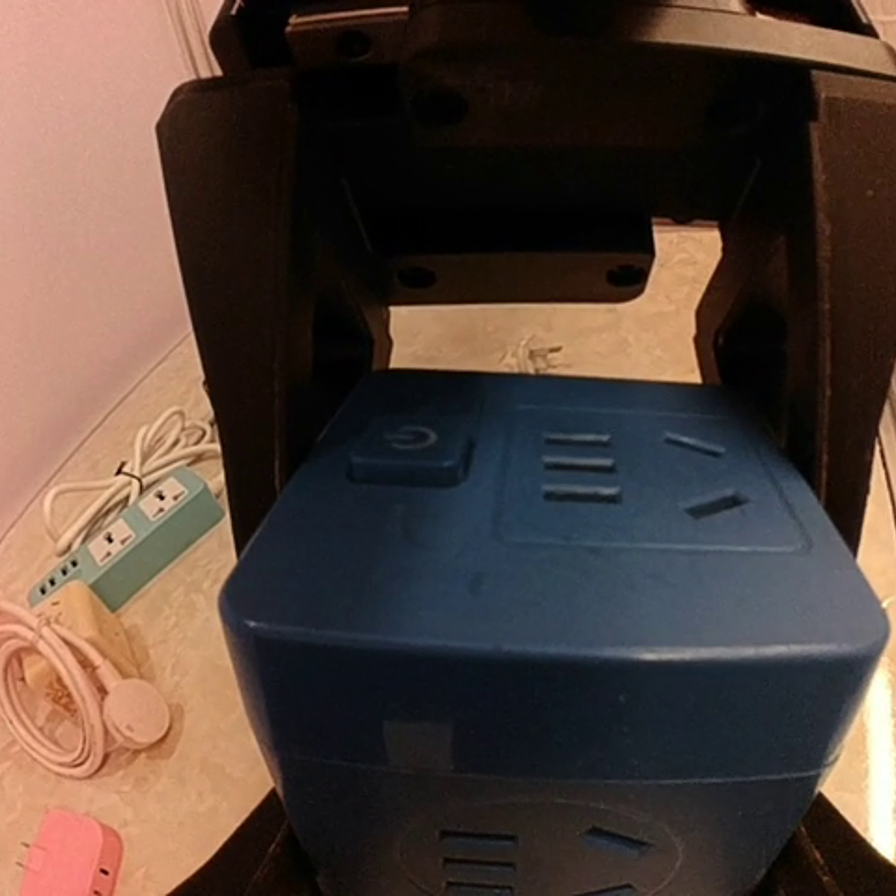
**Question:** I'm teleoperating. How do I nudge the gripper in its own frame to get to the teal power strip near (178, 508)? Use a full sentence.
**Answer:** You'd move 0.238 metres to the left, 0.129 metres down and 0.287 metres forward.

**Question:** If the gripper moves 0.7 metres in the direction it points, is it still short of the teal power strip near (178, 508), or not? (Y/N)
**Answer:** N

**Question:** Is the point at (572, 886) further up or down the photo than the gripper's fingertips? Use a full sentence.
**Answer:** The point at (572, 886) is further down in the photo.

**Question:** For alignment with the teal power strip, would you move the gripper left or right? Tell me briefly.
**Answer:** Pretty sure it's left.

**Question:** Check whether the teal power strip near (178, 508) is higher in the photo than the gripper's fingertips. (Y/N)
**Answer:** Y.

